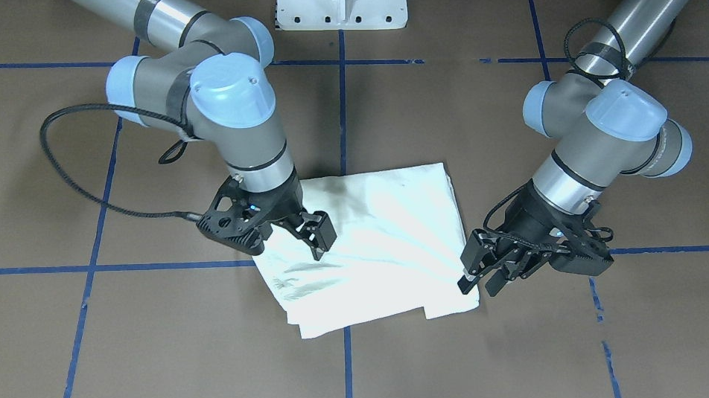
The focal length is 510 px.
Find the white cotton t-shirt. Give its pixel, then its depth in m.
(400, 233), 0.823 m
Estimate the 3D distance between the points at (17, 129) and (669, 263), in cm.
114.7
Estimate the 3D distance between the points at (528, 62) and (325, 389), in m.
0.712
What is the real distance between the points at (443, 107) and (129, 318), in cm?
63.8
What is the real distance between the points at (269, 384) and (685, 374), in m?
0.627
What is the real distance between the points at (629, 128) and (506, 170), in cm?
37.6
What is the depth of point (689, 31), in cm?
107.1
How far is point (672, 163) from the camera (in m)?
0.630
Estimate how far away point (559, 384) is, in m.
0.766
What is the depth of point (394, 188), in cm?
85.9
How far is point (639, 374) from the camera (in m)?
0.779
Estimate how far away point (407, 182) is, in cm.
86.6
